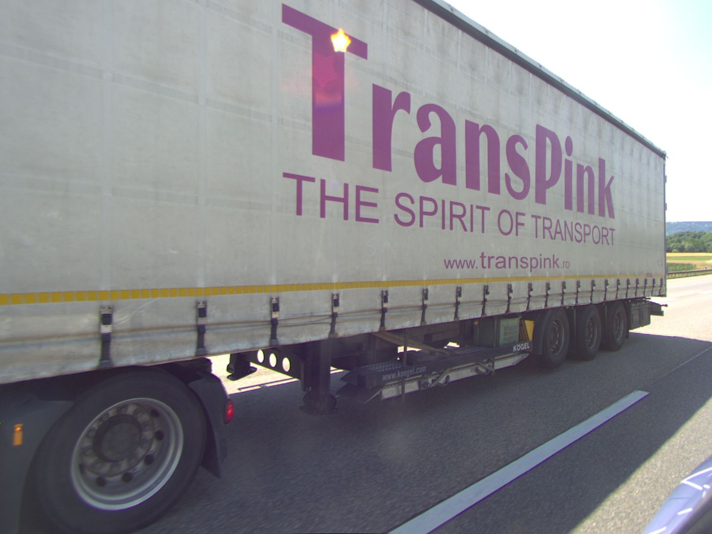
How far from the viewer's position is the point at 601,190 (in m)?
7.37

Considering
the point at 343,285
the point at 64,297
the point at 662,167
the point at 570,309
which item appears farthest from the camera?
the point at 662,167

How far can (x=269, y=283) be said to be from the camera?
2964 mm

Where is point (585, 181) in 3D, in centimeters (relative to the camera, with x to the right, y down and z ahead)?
(355, -127, 695)

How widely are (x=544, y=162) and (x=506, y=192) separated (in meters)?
1.16

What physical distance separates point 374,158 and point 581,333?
4923 millimetres

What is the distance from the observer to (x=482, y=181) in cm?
492

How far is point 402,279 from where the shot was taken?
402cm

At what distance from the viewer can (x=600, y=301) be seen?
7.91 metres

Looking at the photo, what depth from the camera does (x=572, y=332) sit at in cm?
670

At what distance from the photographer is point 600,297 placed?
7341 millimetres

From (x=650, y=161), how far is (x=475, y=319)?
6288 mm

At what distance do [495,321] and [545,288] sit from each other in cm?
84

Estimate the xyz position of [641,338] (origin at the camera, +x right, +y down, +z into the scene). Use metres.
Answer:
(5.81, 1.41, 9.25)

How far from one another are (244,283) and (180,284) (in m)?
0.44

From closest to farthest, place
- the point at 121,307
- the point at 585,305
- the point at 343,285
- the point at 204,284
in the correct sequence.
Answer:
the point at 121,307
the point at 204,284
the point at 343,285
the point at 585,305

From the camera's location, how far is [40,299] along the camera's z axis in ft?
6.78

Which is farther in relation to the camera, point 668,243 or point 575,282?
point 668,243

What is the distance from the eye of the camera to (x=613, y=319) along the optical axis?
8.12 m

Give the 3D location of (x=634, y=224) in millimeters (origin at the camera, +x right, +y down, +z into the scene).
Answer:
(5246, -762, 8515)

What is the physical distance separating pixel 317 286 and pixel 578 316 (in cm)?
536

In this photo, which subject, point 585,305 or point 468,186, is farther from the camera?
point 585,305

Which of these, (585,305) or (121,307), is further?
(585,305)
